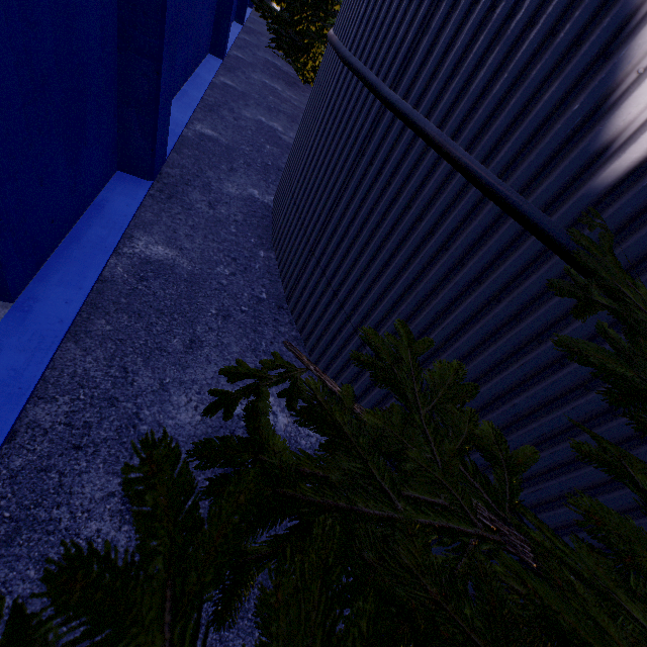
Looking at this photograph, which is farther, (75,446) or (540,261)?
(75,446)

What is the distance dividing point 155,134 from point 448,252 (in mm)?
4728

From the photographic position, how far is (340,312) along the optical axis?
3.72 m

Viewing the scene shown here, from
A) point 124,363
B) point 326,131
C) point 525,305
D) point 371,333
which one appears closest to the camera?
point 371,333

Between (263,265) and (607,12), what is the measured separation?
169 inches

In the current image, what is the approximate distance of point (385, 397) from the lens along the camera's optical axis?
3273mm

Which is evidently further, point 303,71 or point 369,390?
point 303,71

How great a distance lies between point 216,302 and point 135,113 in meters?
2.99

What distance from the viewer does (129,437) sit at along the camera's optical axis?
2820 mm

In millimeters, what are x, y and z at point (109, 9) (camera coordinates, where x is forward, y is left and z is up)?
(3611, 2387, 3504)

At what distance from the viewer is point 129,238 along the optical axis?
14.2 ft

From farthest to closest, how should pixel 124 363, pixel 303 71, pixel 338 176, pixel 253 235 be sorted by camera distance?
pixel 303 71 > pixel 253 235 > pixel 338 176 > pixel 124 363

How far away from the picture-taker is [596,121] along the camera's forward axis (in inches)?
69.9

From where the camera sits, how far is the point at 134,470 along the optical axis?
51 cm

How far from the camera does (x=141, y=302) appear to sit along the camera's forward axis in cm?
376

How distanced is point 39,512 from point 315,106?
5459mm

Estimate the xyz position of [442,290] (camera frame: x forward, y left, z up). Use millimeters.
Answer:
(2625, -964, 267)

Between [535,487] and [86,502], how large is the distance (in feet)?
10.9

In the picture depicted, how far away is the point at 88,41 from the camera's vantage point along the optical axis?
10.9ft

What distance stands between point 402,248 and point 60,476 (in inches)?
130

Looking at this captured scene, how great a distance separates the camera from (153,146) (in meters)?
4.91

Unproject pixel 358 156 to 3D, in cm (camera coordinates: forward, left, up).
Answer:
(338, -36, 175)
